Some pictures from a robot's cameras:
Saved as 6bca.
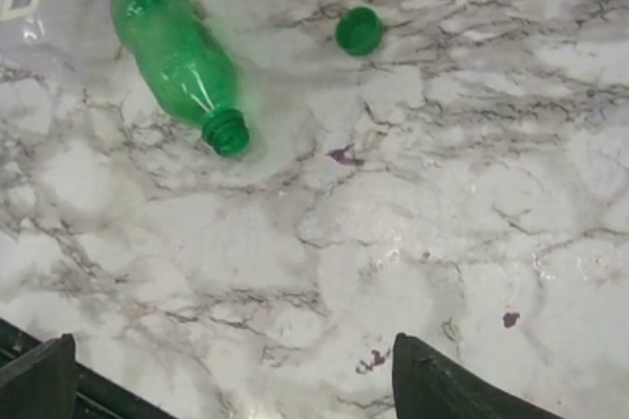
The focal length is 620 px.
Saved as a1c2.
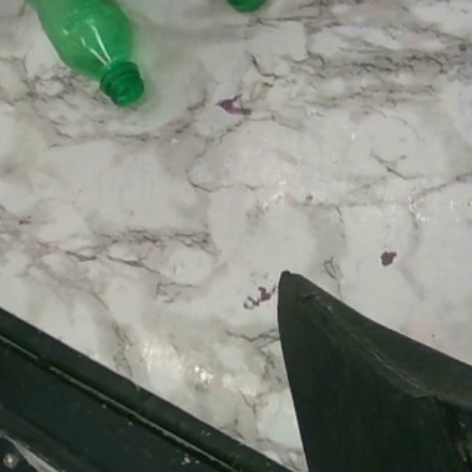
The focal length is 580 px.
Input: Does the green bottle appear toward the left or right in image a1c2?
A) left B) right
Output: A
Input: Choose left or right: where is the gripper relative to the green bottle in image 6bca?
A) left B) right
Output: B
